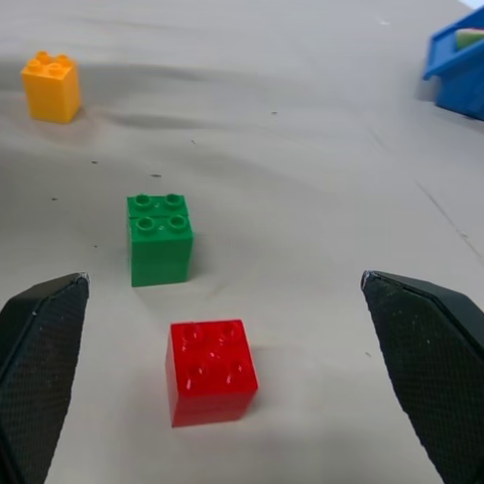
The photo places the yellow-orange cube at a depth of 0.268 m.
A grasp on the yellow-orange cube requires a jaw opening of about 0.039 m.
